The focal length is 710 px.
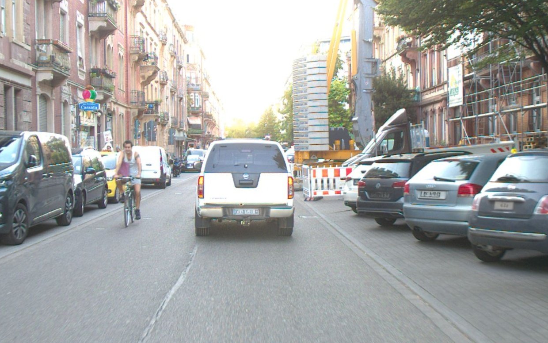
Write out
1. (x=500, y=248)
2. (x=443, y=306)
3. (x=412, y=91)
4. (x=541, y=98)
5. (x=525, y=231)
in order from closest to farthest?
(x=443, y=306), (x=525, y=231), (x=500, y=248), (x=541, y=98), (x=412, y=91)

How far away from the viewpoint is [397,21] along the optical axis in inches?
724

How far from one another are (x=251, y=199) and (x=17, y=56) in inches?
577

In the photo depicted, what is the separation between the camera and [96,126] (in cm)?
3681

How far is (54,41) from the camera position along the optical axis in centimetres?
2660

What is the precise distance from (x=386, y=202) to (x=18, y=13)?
16197 millimetres

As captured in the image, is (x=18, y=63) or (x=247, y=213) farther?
(x=18, y=63)

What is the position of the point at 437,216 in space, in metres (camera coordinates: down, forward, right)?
(0.67, 11.33, 2.58)

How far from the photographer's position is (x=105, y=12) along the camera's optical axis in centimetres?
3573

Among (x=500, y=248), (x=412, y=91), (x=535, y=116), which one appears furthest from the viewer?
(x=412, y=91)

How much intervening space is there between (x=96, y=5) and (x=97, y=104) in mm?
5857

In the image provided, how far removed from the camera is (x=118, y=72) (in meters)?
43.7

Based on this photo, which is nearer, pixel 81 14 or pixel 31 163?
pixel 31 163

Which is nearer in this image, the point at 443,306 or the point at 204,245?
the point at 443,306

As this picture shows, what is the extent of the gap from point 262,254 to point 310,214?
7.60 m

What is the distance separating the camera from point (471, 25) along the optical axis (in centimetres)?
1665

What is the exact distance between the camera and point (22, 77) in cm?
2437

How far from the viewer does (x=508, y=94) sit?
110 feet

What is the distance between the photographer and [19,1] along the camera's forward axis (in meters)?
24.4

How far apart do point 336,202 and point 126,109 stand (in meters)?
27.4

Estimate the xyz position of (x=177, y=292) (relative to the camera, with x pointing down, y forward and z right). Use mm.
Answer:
(1253, 7809, -1052)

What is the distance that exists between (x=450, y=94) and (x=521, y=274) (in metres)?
31.4

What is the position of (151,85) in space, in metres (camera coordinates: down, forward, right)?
(-6.80, 58.63, -10.15)
